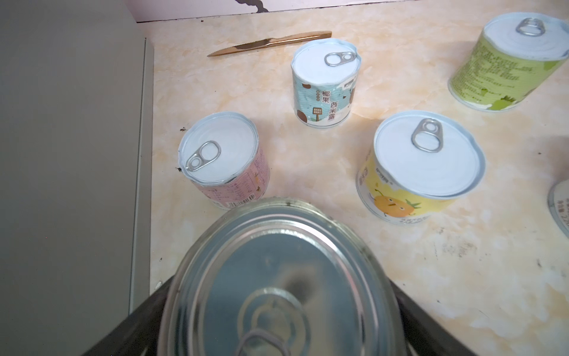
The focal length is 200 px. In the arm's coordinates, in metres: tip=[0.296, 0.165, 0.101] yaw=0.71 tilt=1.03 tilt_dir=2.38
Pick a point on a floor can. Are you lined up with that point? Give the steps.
Floor can: pixel (222, 161)
Going straight down, the gripper lands at: (291, 290)
Error right in the image ≈ -0.051 m
Error up in the image ≈ 0.090 m
Image right, in the arm's axes = (cos(yaw), sin(yaw)) = (cos(0.71), sin(0.71)) = (0.758, 0.652)
Image up, in the arm's axes = (-sin(yaw), cos(yaw)) = (-0.652, 0.758)
Move = error right × image right + error up × image up = -0.051 × (0.758, 0.652) + 0.090 × (-0.652, 0.758) = (-0.097, 0.035) m
New position = tip + move = (0.296, 0.165) + (-0.097, 0.035) = (0.199, 0.200) m
Distance to move = √((-0.097)² + 0.035²) = 0.103 m
Lined up (within 0.02 m)? 0.103 ≥ 0.02, so no
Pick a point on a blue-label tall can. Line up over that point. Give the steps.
Blue-label tall can: pixel (327, 61)
Going straight down, the gripper lands at: (291, 290)
Error right in the image ≈ 0.054 m
Error up in the image ≈ 0.200 m
Image right, in the arm's axes = (cos(yaw), sin(yaw)) = (cos(0.71), sin(0.71)) = (0.758, 0.652)
Image up, in the arm's axes = (-sin(yaw), cos(yaw)) = (-0.652, 0.758)
Move = error right × image right + error up × image up = 0.054 × (0.758, 0.652) + 0.200 × (-0.652, 0.758) = (-0.089, 0.187) m
New position = tip + move = (0.296, 0.165) + (-0.089, 0.187) = (0.207, 0.352) m
Distance to move = √((-0.089)² + 0.187²) = 0.207 m
Lined up to begin with (within 0.02 m)? 0.207 ≥ 0.02, so no
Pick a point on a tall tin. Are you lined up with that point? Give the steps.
Tall tin: pixel (500, 69)
Going straight down, the gripper lands at: (291, 290)
Error right in the image ≈ 0.223 m
Error up in the image ≈ 0.176 m
Image right, in the arm's axes = (cos(yaw), sin(yaw)) = (cos(0.71), sin(0.71)) = (0.758, 0.652)
Image up, in the arm's axes = (-sin(yaw), cos(yaw)) = (-0.652, 0.758)
Move = error right × image right + error up × image up = 0.223 × (0.758, 0.652) + 0.176 × (-0.652, 0.758) = (0.054, 0.279) m
New position = tip + move = (0.296, 0.165) + (0.054, 0.279) = (0.350, 0.444) m
Distance to move = √(0.054² + 0.279²) = 0.284 m
Lined up (within 0.02 m)? 0.284 ≥ 0.02, so no
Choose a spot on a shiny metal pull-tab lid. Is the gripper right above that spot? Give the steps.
Shiny metal pull-tab lid: pixel (429, 126)
Going straight down, the gripper lands at: (291, 290)
Error right in the image ≈ 0.123 m
Error up in the image ≈ 0.105 m
Image right, in the arm's axes = (cos(yaw), sin(yaw)) = (cos(0.71), sin(0.71)) = (0.758, 0.652)
Image up, in the arm's axes = (-sin(yaw), cos(yaw)) = (-0.652, 0.758)
Move = error right × image right + error up × image up = 0.123 × (0.758, 0.652) + 0.105 × (-0.652, 0.758) = (0.025, 0.160) m
New position = tip + move = (0.296, 0.165) + (0.025, 0.160) = (0.321, 0.325) m
Distance to move = √(0.025² + 0.160²) = 0.162 m
Lined up (within 0.02 m)? 0.162 ≥ 0.02, so no
